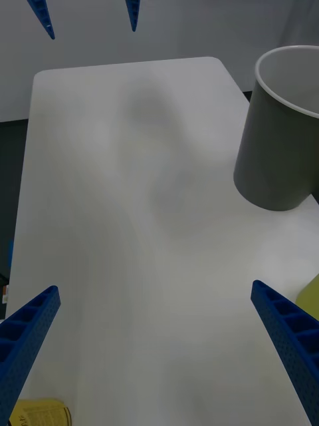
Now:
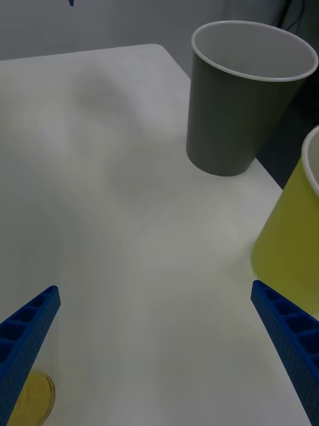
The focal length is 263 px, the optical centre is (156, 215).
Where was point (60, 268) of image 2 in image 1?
[92, 290]
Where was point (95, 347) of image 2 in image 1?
[116, 382]
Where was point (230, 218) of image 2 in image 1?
[274, 259]
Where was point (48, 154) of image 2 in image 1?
[93, 168]
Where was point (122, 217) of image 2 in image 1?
[159, 243]
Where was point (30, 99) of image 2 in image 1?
[83, 110]
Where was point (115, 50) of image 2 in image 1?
[171, 64]
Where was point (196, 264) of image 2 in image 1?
[231, 307]
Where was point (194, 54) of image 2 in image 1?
[256, 83]
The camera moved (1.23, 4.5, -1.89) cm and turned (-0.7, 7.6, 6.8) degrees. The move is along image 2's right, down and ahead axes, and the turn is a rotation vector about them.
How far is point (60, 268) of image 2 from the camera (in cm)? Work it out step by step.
In image 1: (92, 290)
Lens distortion: small
Without the rotation = (92, 290) rotated by (0.7, -7.6, -6.8) degrees = (64, 299)
Parallax in y = 299 − 268 = 31 px
Pixels from centre = 299 − 215 = 84 px
Depth = (focal length × move down − pixels from centre × move ahead) ÷ parallax = (263 × 4.5 − 84 × (-1.89)) ÷ 31 = (1183.5 − (-158.76)) ÷ 31 = 1342.26 ÷ 31 = 43.3 cm
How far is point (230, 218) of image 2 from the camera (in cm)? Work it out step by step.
In image 1: (274, 259)
Lens distortion: small
Without the rotation = (274, 259) rotated by (0.7, -7.6, -6.8) degrees = (238, 242)
Parallax in y = 242 − 218 = 24 px
Pixels from centre = 242 − 215 = 27 px
Depth = (focal length × move down − pixels from centre × move ahead) ÷ parallax = (263 × 4.5 − 27 × (-1.89)) ÷ 24 = (1183.5 − (-51.03)) ÷ 24 = 1234.53 ÷ 24 = 51.4 cm
